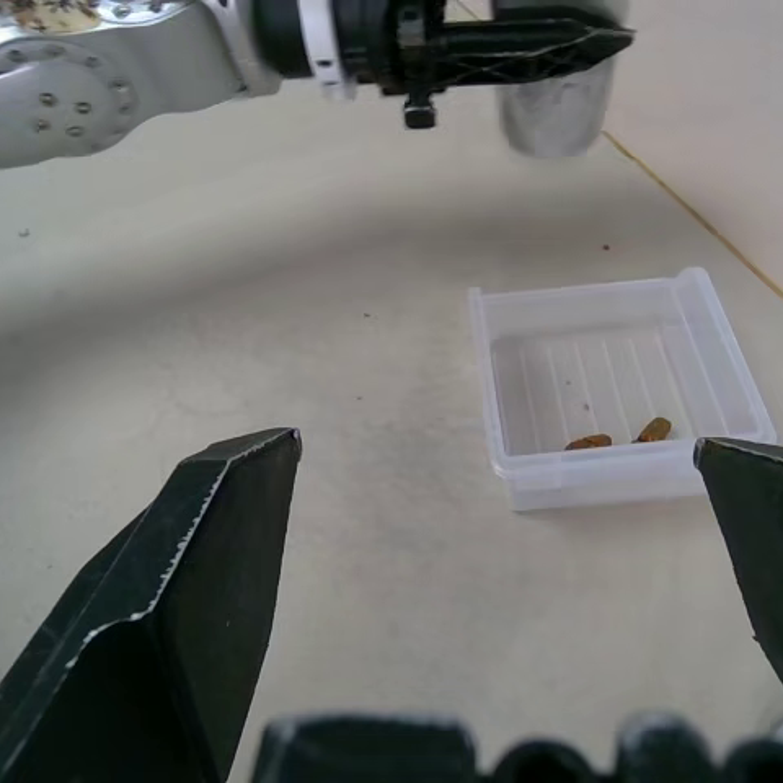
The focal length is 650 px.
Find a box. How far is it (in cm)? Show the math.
Position in the image: (584, 359)
Edges: (484, 402), (751, 376)
Apparent span = sqrt((751 - 484)**2 + (402 - 376)**2) = 268 px
Actual span ~ 10.8 cm
Distance from the camera = focal length * actual span / apparent span = 650 * 10.8 / 268 = 26.2 cm
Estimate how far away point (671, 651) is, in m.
0.209
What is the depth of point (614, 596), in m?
0.222
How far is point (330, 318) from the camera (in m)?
0.304
